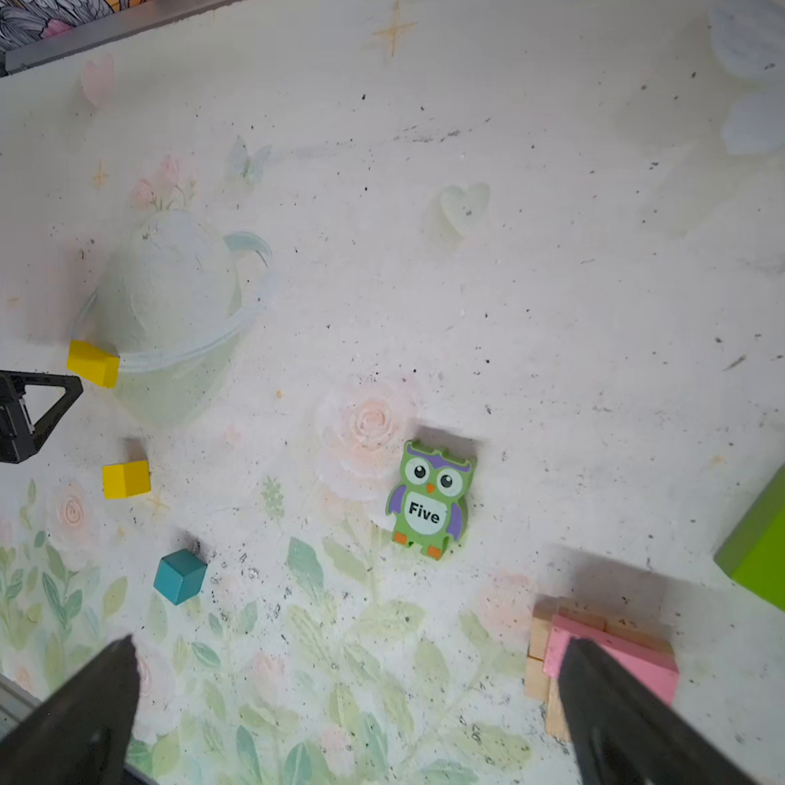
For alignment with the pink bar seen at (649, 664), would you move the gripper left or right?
The answer is right.
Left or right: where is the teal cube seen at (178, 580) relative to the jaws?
Left, as far as I can tell.
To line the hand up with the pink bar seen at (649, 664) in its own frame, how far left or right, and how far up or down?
Move 15.7 centimetres right and 12.6 centimetres down.
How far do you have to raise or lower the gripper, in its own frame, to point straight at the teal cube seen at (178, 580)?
Shift 21.8 centimetres down.
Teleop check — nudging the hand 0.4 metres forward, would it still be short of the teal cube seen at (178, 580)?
No
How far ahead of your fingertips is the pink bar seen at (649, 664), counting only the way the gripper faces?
About 8.8 centimetres, forward only.
